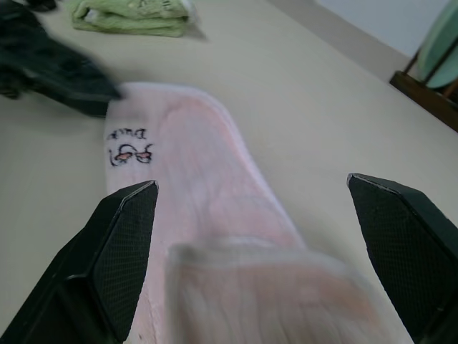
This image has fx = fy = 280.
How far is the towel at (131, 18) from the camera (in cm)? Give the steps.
Physical size ≈ 16.1 cm
Opposite edges: (71, 18), (193, 18)
Apparent size = 193 - 71 = 122 px
Depth = focal length * physical size / apparent size = 280 * 16.1 / 122 = 37.0 cm
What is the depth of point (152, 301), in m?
0.143
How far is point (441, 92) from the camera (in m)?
0.410
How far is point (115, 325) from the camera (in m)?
0.065
